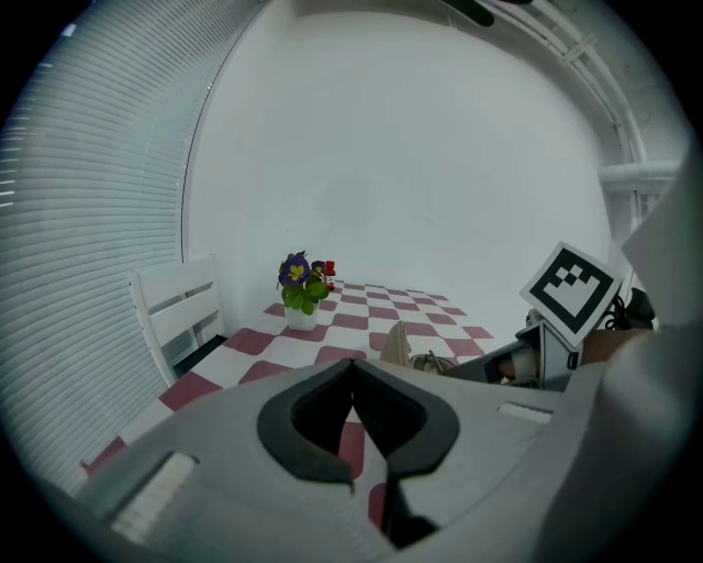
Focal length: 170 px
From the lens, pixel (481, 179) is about 56.9 cm away.
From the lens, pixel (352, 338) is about 32.1 cm away.
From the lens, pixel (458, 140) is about 53.0 cm away.
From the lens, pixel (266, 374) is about 20.0 cm away.
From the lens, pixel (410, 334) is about 35.0 cm away.
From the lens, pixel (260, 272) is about 73.5 cm away.
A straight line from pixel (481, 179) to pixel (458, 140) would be 20.7 cm long.
